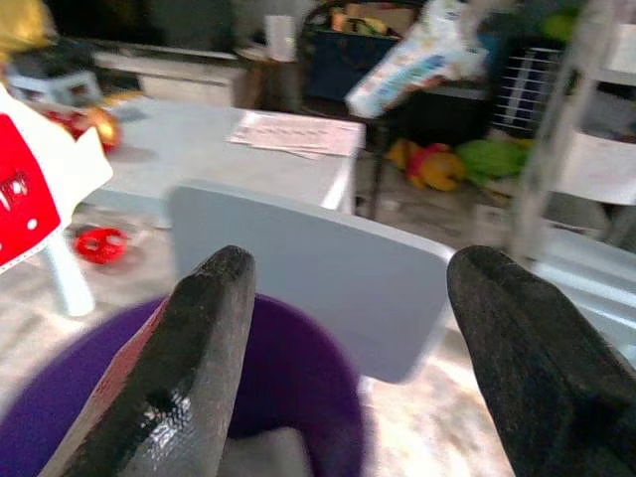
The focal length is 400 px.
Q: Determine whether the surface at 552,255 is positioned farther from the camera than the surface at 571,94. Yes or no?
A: No.
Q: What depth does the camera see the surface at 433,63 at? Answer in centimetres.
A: 116.0 cm.
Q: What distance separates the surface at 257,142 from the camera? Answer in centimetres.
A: 98.6 cm.
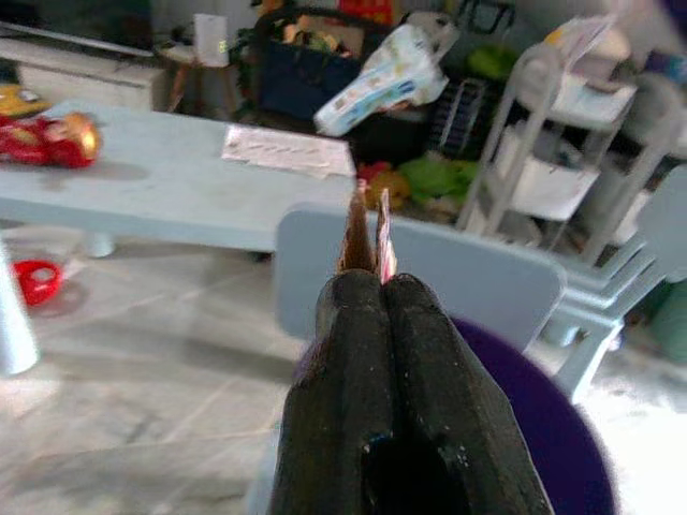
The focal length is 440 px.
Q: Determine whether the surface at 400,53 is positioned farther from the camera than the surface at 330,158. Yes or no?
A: Yes.
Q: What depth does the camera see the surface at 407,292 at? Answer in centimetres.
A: 8.1 cm.
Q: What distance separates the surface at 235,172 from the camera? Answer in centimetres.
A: 93.1 cm.
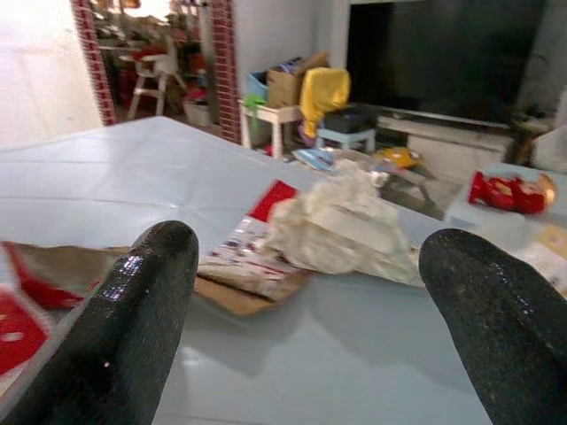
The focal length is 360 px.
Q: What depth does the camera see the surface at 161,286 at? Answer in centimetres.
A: 7.3 cm.
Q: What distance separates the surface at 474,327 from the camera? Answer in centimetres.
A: 7.7 cm.
